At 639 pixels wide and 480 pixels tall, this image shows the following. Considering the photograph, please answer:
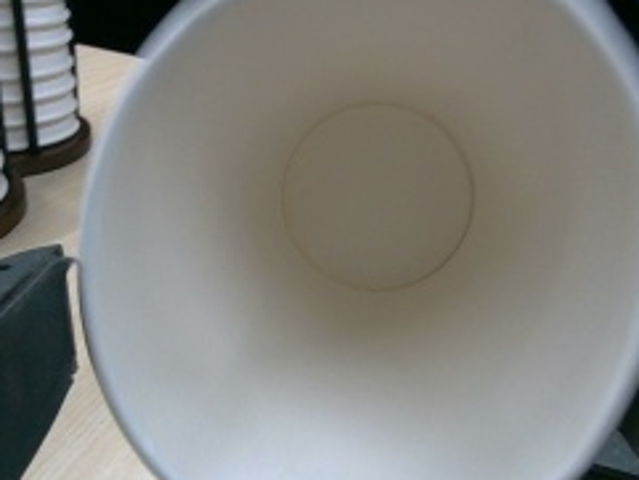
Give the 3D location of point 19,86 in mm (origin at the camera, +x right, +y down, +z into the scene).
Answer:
(-178, -91, 326)

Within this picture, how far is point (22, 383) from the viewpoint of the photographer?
0.243 feet

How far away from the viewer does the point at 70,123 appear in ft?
1.227

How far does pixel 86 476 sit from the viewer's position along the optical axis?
183 millimetres

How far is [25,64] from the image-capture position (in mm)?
319

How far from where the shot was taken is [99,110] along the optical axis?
452mm

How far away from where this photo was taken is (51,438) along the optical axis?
0.193 m

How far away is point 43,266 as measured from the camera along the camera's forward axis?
80mm

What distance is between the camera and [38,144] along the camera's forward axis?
350 mm

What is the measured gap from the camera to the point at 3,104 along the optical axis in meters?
0.327
